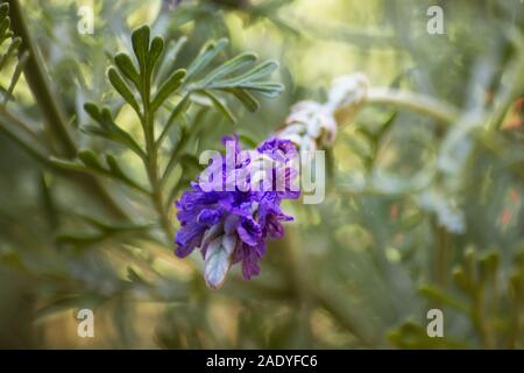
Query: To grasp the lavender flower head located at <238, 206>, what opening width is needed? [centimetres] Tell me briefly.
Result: Approximately 1.6 cm.
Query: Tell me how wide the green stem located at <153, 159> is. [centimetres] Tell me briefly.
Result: Something like 0.2 cm.
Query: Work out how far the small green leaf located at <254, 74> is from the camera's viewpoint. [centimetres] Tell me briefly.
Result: 19.5 cm or so.
